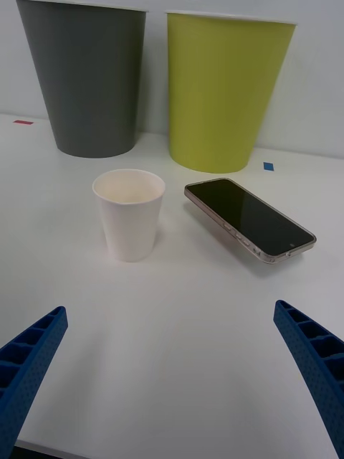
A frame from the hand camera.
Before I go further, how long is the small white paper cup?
around 10.1 centimeters

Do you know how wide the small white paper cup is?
around 5.7 centimeters

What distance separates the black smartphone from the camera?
around 33.0 centimeters

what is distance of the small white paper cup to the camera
around 26.0 centimeters

